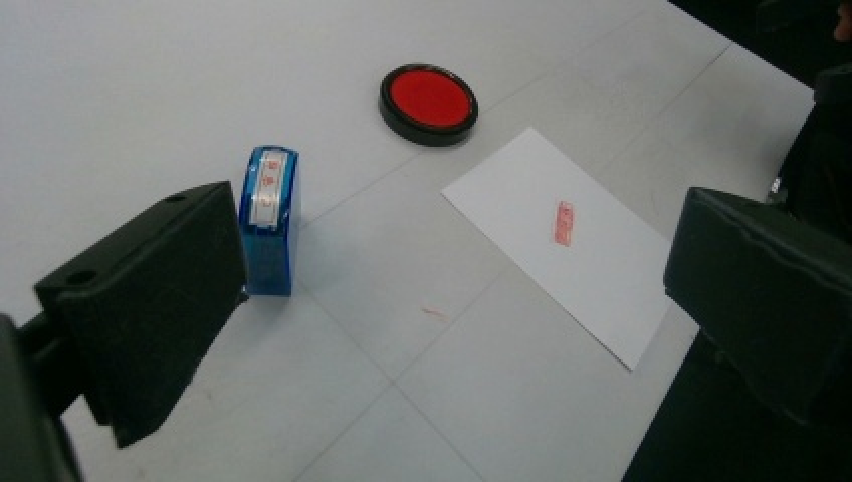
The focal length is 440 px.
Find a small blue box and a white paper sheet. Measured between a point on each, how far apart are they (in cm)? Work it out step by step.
Small blue box: pixel (270, 205), depth ≈ 17.3 cm
White paper sheet: pixel (599, 274), depth ≈ 26.7 cm
Offset across the image ≈ 17.2 cm
Depth offset = 26.7 − 17.3 = 9.4 cm
Total distance = √(offset across the image² + depth offset²) = √(17.2² + 9.4²) = 19.6 cm
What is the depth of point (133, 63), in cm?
26.4
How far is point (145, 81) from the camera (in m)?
0.259
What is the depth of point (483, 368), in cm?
21.6
